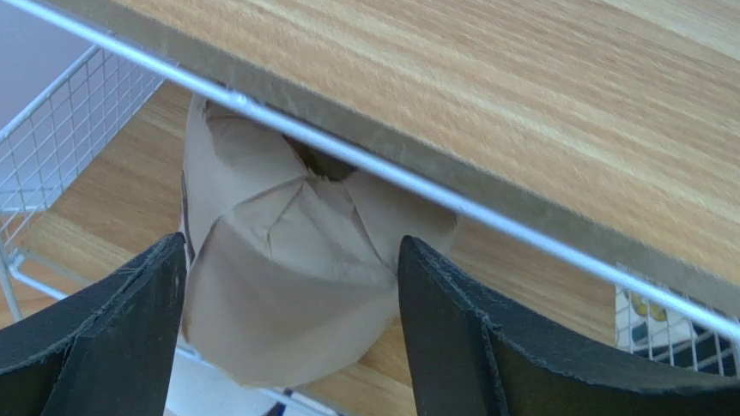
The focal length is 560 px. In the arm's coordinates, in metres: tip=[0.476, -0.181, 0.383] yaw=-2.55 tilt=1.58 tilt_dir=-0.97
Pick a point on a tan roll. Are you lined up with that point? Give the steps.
Tan roll: at (293, 280)
Spot straight below the gripper: (291, 252)
Error right in the picture: about 0.003 m
Error up in the picture: about 0.001 m
Picture right, in the arm's axes = (cos(yaw), sin(yaw)) = (cos(-2.55), sin(-2.55)) = (-0.830, -0.558)
Picture up, in the arm's axes = (-sin(yaw), cos(yaw)) = (0.558, -0.830)
Move = error right * picture right + error up * picture up = 0.003 * (-0.830, -0.558) + 0.001 * (0.558, -0.830) = (-0.002, -0.003) m
New position = tip + move = (0.476, -0.181) + (-0.002, -0.003) = (0.474, -0.184) m
Distance to move = sqrt((-0.002)^2 + (-0.003)^2) = 0.004 m
Lined up (within 0.02 m)? 0.004 < 0.02, so yes
